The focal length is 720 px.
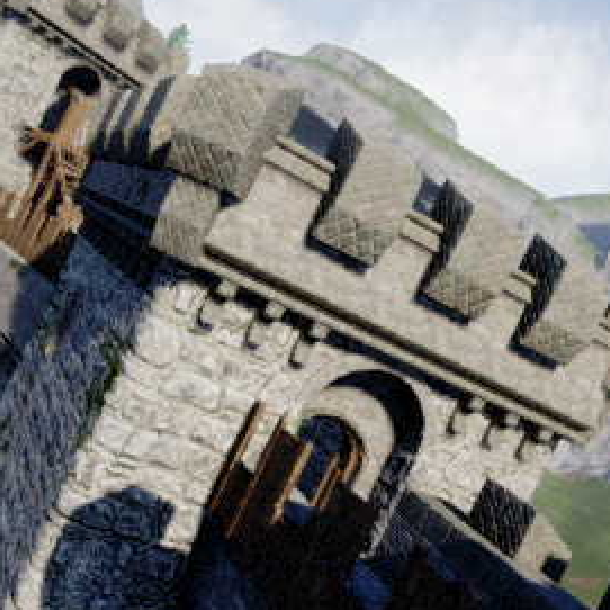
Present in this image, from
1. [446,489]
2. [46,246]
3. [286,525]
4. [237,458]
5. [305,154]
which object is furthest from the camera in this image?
[46,246]

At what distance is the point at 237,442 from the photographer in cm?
1337

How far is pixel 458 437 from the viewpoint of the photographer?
616 inches

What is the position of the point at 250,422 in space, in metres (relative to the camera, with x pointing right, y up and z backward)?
(-1.04, -2.10, -13.15)

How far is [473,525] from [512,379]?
2996mm

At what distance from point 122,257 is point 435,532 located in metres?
8.13

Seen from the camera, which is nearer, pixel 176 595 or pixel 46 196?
pixel 176 595

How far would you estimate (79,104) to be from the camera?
37056 mm

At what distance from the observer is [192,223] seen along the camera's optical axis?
38.1ft

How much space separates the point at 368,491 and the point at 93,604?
614 cm

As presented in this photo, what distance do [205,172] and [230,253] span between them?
55.9 inches

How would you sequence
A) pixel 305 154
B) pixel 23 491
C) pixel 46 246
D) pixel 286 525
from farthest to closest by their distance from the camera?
pixel 46 246, pixel 23 491, pixel 305 154, pixel 286 525

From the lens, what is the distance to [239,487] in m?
12.7

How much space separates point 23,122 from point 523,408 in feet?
92.0

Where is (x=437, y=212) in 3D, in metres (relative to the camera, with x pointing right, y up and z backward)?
(2.46, 1.80, -14.18)

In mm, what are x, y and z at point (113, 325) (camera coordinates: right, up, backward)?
(-3801, -386, -13814)

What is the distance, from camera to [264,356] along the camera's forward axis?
1330 centimetres

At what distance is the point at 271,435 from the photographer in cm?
1242

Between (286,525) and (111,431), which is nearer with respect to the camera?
(286,525)

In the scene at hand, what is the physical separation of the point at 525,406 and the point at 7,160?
2820 centimetres

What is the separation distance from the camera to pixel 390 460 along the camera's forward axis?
1579 centimetres

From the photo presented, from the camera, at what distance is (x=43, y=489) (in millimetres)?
13401

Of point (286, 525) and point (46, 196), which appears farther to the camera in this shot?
point (46, 196)
